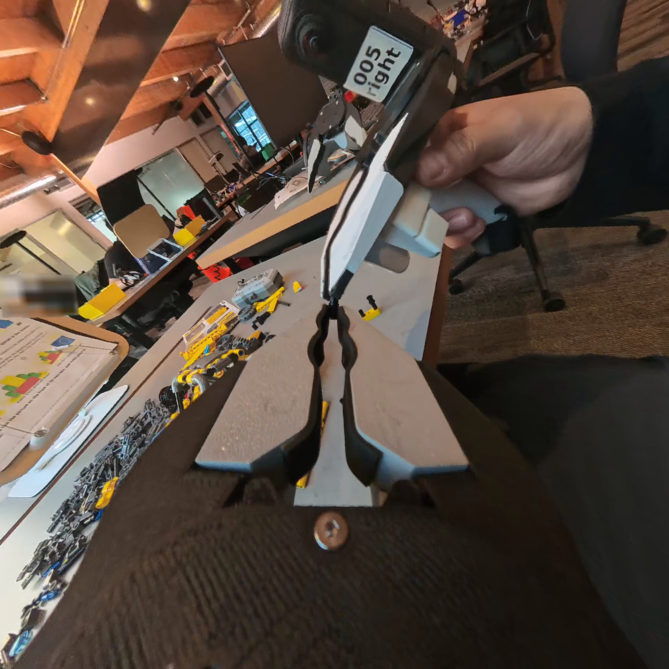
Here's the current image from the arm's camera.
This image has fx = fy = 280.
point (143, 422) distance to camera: 42.7 cm.
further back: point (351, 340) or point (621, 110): Point (621, 110).
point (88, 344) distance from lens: 57.7 cm.
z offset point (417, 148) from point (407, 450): 7.2 cm.
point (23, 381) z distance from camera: 47.3 cm.
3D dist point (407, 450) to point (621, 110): 23.1 cm.
